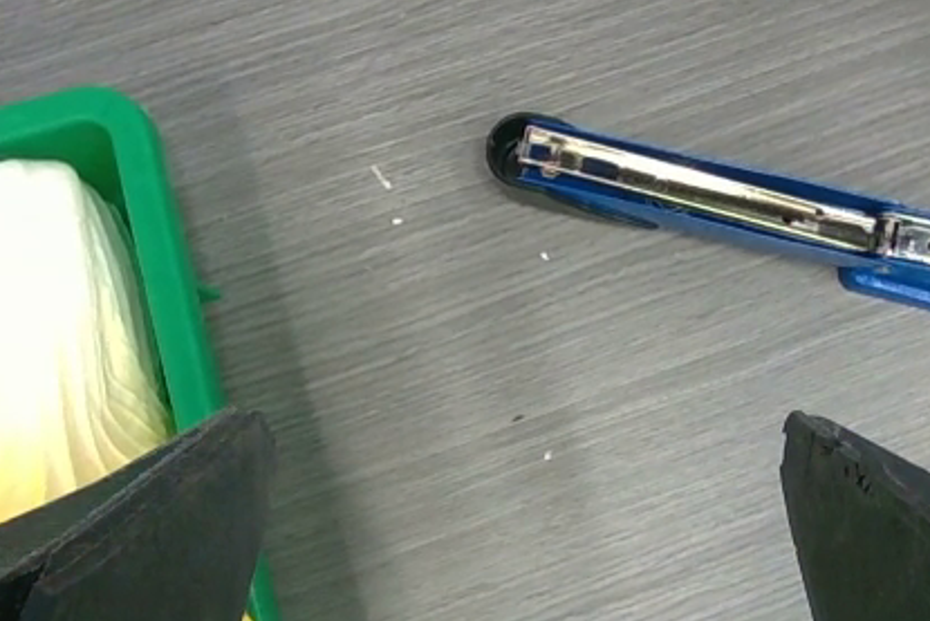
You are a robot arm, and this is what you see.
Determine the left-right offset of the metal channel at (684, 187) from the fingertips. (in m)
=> 0.053 m to the right
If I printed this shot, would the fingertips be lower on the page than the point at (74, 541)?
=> no
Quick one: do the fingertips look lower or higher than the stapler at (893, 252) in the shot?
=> lower
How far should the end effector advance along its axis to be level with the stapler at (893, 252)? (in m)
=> 0.132 m
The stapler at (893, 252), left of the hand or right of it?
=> right
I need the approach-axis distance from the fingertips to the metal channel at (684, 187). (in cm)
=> 15.0 cm
